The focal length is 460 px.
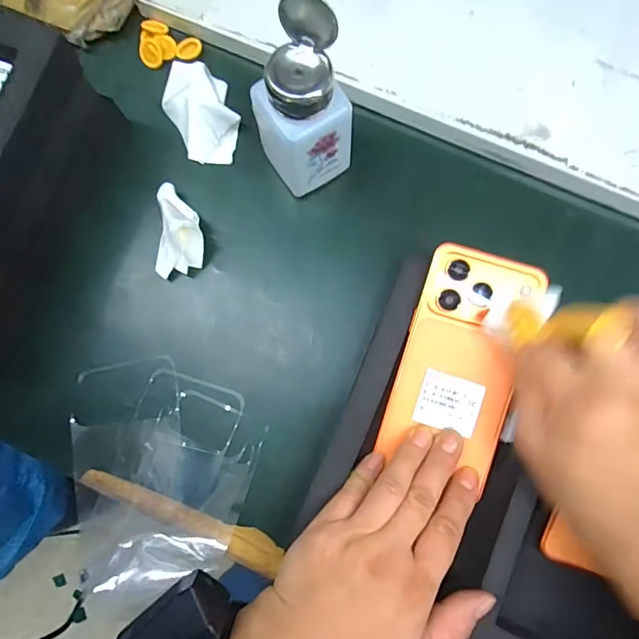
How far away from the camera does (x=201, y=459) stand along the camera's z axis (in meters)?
0.331

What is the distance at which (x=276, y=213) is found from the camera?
1.197 feet

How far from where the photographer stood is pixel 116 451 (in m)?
0.328

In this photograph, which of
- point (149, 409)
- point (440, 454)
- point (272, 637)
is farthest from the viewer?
point (149, 409)

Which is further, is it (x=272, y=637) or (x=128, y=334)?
(x=128, y=334)

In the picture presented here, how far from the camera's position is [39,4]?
38.1 cm

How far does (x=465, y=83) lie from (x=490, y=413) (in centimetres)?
24.9

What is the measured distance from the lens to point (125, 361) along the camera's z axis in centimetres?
34.5

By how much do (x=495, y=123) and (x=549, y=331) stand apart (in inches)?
6.67

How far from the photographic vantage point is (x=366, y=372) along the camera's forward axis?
1.027 feet

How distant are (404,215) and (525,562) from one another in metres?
0.258

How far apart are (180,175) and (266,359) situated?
164 mm

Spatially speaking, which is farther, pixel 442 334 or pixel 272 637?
pixel 442 334

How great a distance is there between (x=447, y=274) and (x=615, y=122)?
18.3cm

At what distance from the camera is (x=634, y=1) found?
36.5 centimetres

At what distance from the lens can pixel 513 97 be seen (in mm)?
354

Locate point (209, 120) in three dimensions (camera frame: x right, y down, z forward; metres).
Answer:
(-0.085, -0.154, 0.360)

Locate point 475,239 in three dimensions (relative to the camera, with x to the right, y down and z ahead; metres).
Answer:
(0.120, -0.062, 0.357)

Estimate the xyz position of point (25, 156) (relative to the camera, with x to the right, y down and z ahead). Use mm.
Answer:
(-185, -102, 291)

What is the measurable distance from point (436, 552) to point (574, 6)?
0.417 metres

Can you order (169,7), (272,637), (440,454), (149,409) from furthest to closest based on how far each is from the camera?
(169,7) > (149,409) > (440,454) > (272,637)

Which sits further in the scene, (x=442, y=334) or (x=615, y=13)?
(x=615, y=13)

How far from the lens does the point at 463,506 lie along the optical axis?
0.949 ft
